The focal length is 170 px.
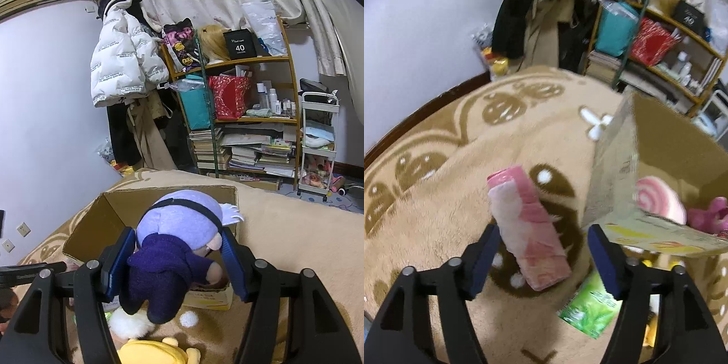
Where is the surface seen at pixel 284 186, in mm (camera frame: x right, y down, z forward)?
(633, 23, 926)

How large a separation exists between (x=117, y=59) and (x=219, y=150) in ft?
2.589

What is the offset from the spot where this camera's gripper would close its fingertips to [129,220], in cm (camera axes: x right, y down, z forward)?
(-10.6, 4.0, 21.3)

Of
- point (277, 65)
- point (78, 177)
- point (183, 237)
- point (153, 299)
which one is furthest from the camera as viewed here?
point (78, 177)

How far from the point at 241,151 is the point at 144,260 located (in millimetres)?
1008

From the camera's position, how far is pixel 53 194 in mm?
1004

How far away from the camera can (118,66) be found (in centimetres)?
69.1

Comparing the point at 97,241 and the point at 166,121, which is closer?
the point at 97,241

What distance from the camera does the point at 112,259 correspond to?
7.8 centimetres

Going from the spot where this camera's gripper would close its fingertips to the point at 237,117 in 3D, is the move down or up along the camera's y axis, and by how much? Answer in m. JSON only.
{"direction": "up", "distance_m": 0.393}

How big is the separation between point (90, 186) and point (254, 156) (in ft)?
3.882

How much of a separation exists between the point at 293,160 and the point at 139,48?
107.0 cm

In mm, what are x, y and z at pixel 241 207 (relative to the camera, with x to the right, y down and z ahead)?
(127, 54, 350)

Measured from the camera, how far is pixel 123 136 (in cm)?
105.5

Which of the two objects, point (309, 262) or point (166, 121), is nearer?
point (309, 262)

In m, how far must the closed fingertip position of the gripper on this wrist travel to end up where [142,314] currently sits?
0.158

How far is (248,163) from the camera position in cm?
99.4

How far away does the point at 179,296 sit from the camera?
0.241 feet

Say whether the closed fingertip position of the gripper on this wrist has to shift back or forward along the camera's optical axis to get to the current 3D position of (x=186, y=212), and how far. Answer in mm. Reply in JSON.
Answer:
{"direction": "back", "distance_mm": 23}

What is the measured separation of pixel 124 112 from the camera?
39.27 inches

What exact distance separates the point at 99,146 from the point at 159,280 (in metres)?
1.325

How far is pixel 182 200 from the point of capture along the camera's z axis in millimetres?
112

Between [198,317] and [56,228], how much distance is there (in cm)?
131.0

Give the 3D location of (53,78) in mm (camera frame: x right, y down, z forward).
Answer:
(-914, -753, 809)

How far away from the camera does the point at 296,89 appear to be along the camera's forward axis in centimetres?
58.2

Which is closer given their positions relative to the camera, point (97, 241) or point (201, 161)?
point (97, 241)

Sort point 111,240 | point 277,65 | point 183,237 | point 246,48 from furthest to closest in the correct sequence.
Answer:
point 277,65
point 246,48
point 111,240
point 183,237
